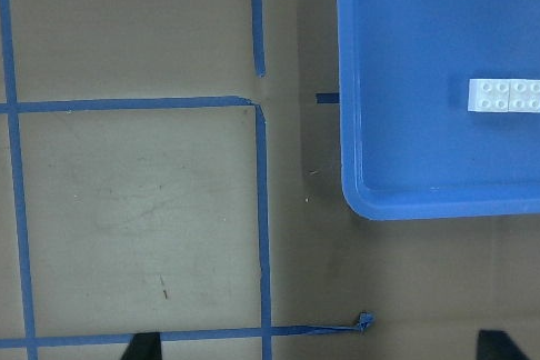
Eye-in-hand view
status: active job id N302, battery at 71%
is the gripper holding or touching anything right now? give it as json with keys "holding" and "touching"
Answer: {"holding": null, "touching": null}
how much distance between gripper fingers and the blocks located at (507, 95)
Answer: 41.1 cm.
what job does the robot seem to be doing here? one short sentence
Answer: it looks like it's picking up or placing toy bricks in a blue tray.
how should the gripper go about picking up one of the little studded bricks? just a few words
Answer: grip opposite sides, squeeze gently
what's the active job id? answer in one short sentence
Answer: the active job id is N302.
